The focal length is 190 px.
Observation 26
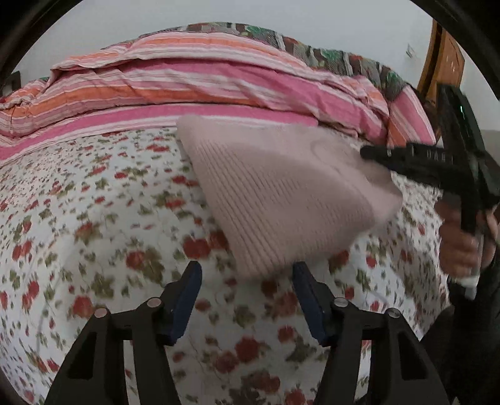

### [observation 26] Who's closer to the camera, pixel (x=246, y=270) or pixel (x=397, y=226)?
pixel (x=246, y=270)

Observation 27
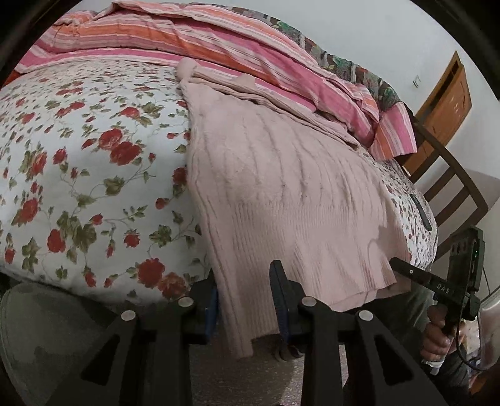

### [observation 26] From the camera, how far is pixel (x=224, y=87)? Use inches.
14.6 inches

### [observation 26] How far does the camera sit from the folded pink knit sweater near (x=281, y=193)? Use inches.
5.7 inches

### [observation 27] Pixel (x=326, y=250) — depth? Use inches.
6.7 inches

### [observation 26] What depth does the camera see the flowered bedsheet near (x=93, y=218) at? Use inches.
5.8 inches

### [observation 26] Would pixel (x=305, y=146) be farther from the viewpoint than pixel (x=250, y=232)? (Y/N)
Y

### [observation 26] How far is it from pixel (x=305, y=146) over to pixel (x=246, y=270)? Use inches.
7.1 inches

